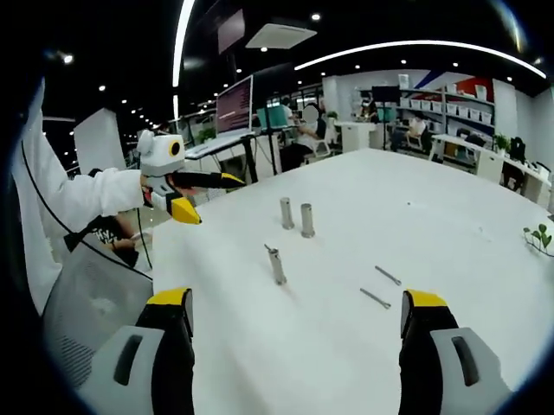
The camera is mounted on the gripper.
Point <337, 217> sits 396 mm from the camera.
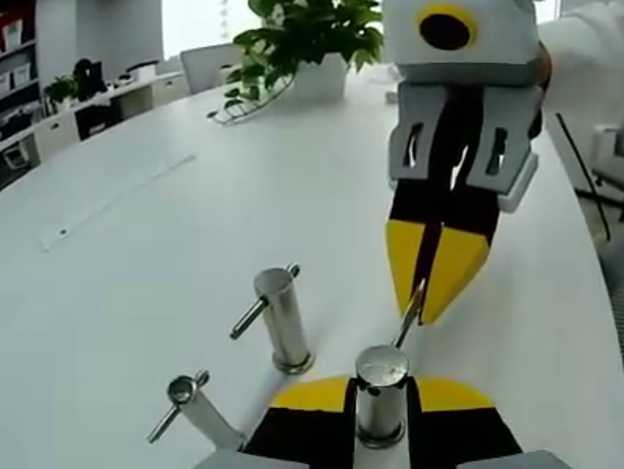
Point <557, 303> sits 197 mm from the camera.
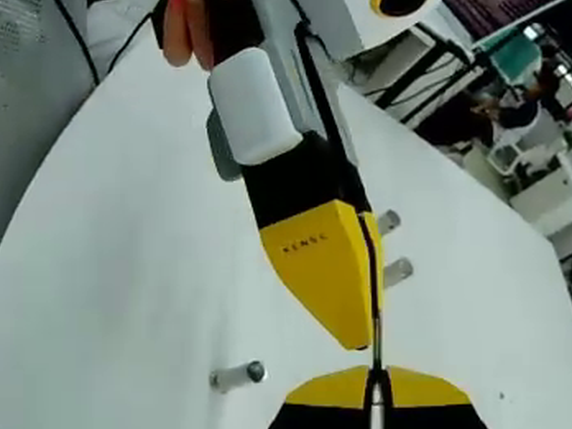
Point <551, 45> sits 3355 mm from the camera.
